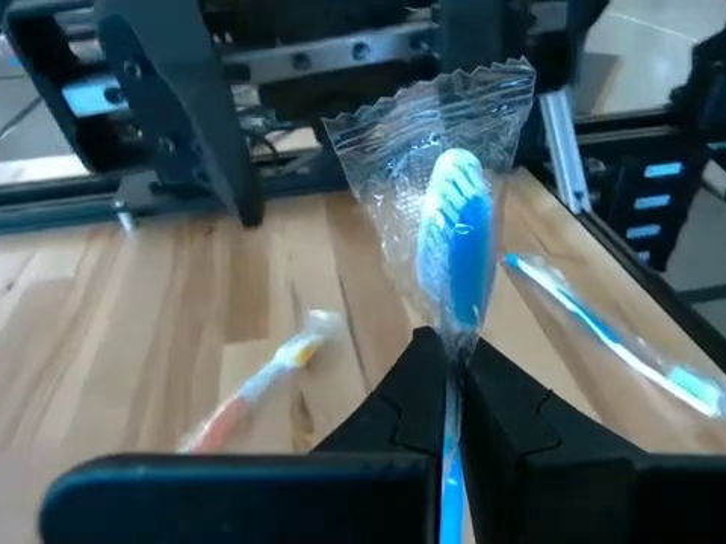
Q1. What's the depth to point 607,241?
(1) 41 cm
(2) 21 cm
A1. 1

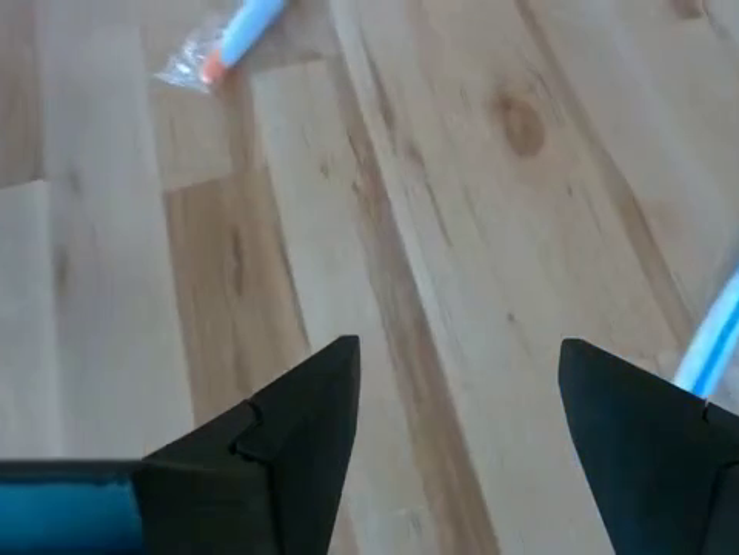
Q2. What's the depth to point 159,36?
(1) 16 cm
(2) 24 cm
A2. 2

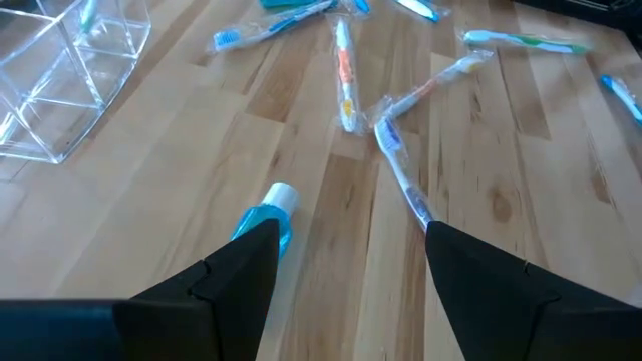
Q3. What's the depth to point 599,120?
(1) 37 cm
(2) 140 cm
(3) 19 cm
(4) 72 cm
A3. 1

